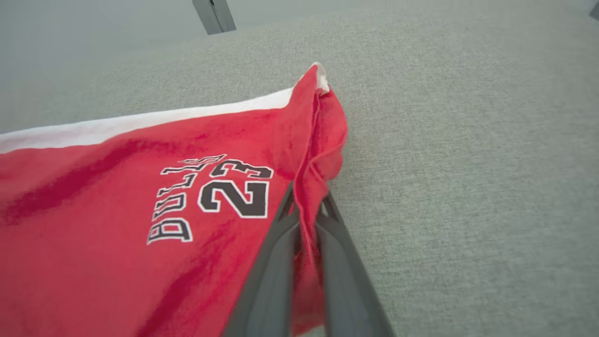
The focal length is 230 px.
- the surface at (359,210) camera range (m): 0.133
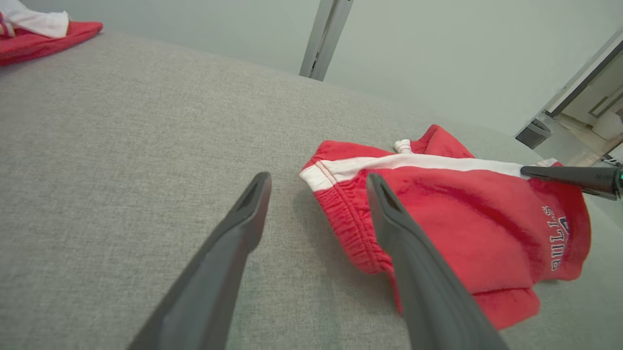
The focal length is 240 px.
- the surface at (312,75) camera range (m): 0.696
